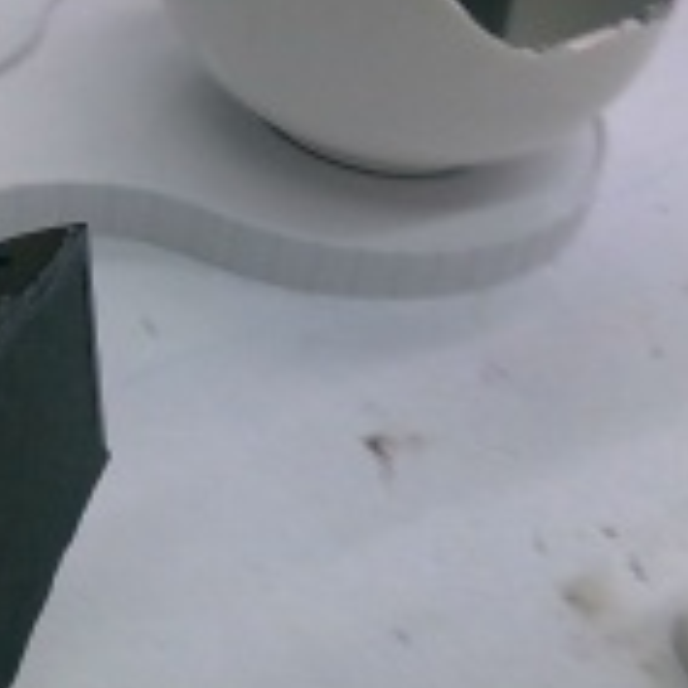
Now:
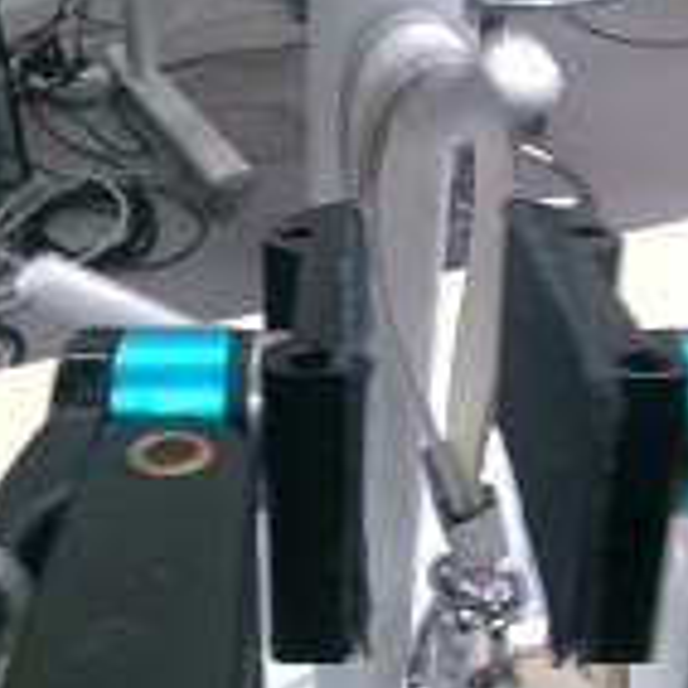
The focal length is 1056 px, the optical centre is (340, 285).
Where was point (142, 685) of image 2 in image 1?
on the gripper
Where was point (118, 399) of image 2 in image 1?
on the gripper
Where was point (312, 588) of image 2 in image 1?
on the gripper
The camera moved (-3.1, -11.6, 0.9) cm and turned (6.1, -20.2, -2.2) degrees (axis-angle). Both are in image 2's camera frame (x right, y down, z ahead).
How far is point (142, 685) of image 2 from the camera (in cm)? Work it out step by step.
In image 1: it moves with the camera, so can't triangulate
Depth ≈ 5.3 cm
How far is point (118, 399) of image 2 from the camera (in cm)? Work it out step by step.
In image 1: it moves with the camera, so can't triangulate
Depth ≈ 8.6 cm
